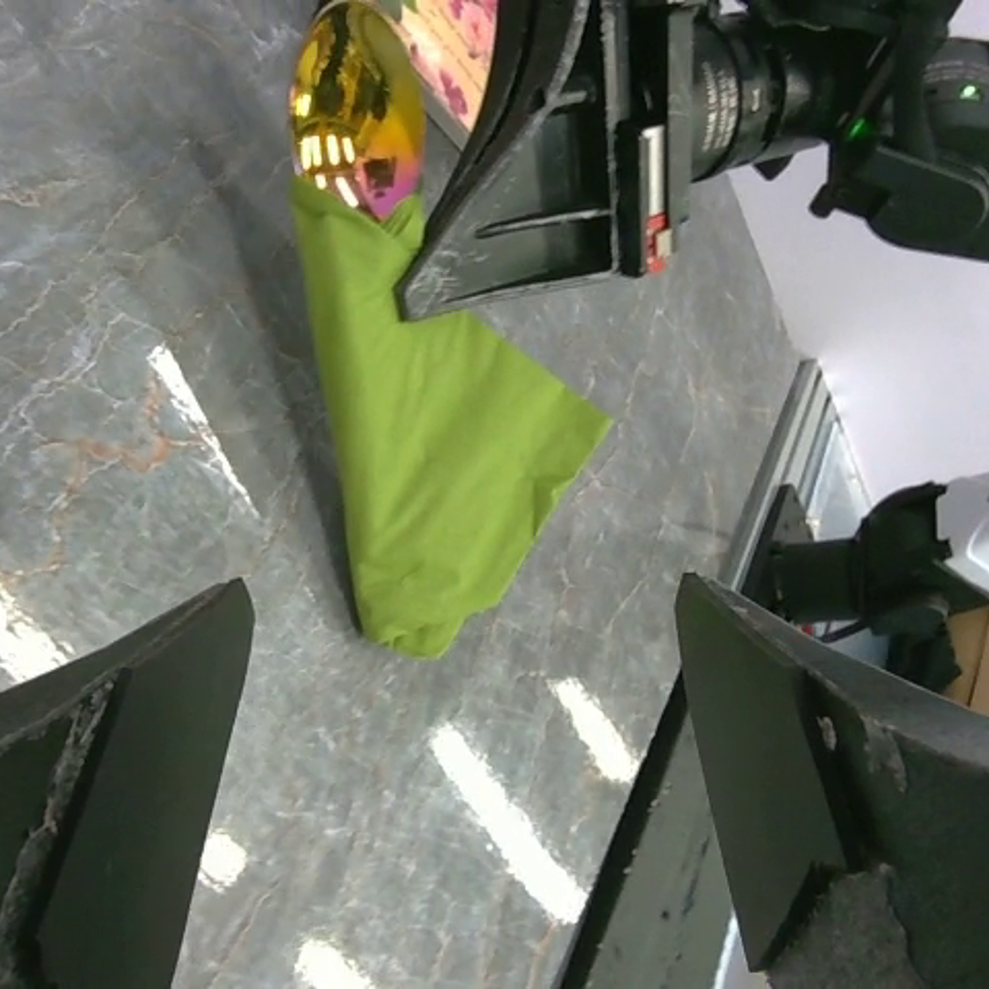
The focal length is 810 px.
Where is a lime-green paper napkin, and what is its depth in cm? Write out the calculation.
Pixel: (462, 441)
Edges: (331, 423), (565, 385)
Apparent size = sqrt((565 - 331)^2 + (423 - 385)^2) = 237 px
Real size: about 9.5 cm
Distance from the camera = focal length * real size / apparent size = 810 * 9.5 / 237 = 32.5 cm
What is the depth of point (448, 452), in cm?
31.0
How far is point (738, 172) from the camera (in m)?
0.730
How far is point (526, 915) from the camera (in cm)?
36.1
